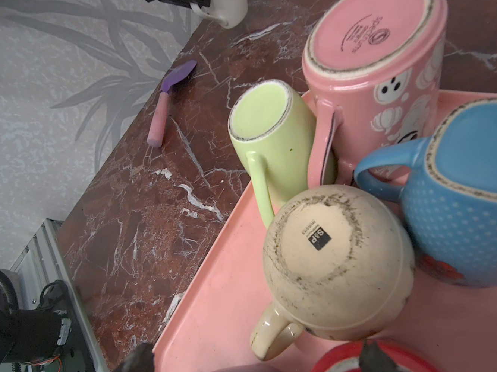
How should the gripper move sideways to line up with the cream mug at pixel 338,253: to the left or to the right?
Right.

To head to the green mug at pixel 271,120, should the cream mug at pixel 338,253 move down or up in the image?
Up.

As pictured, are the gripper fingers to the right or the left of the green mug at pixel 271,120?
Left.

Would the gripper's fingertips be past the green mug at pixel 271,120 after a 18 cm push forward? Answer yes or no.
Yes.

